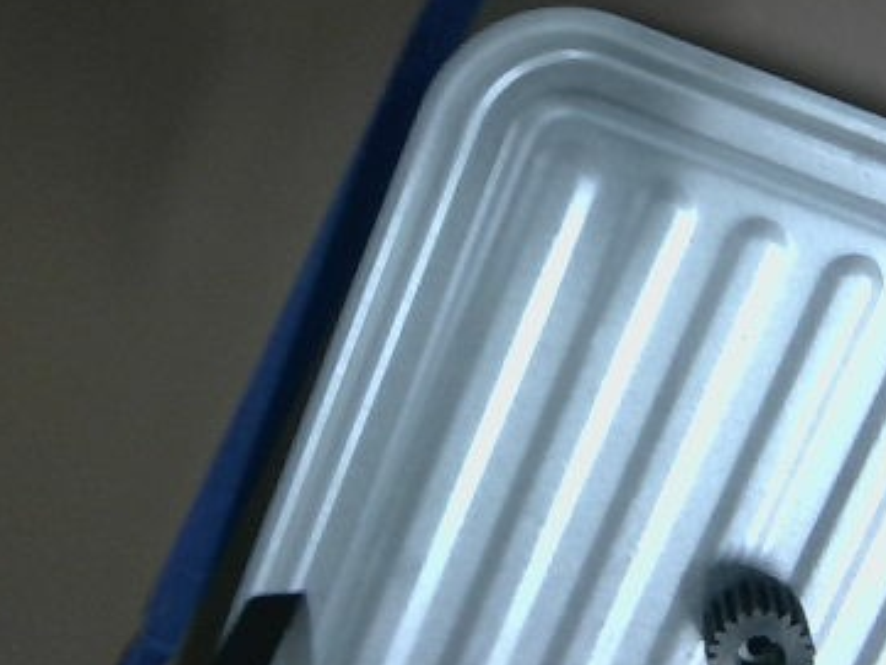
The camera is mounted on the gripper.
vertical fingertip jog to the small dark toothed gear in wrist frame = 30 mm down
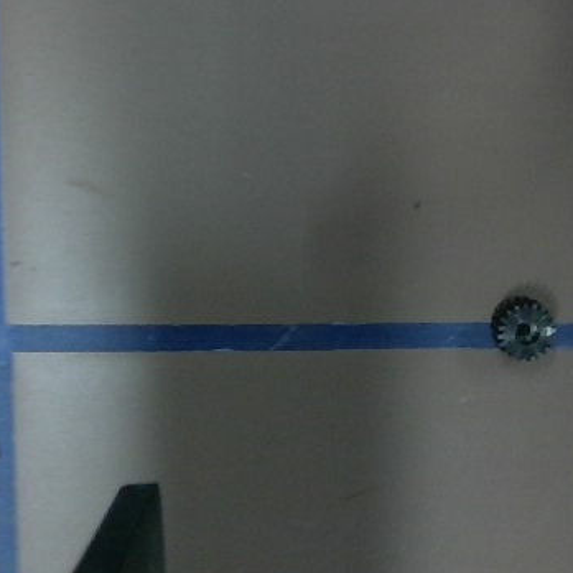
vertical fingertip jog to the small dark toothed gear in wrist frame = 6 mm up
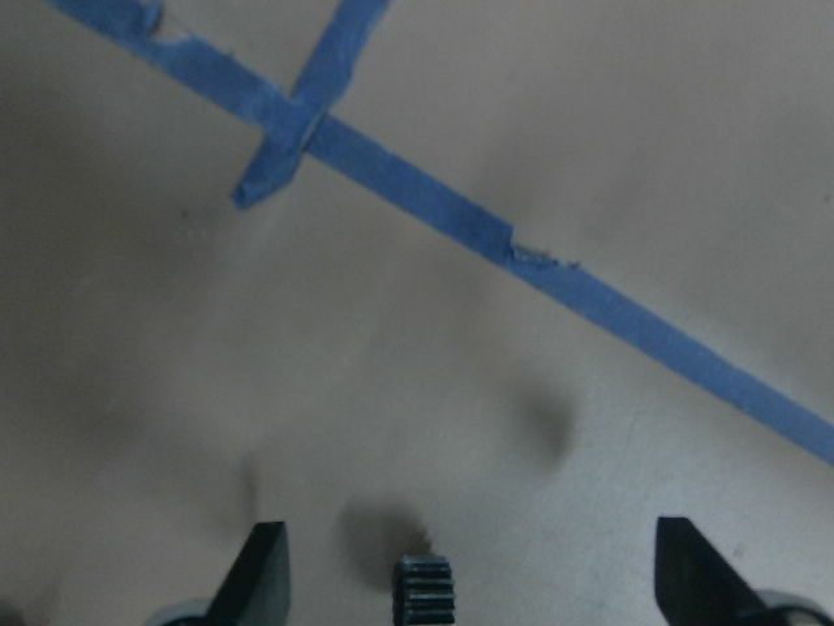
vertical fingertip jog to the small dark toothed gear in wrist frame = 9 mm down
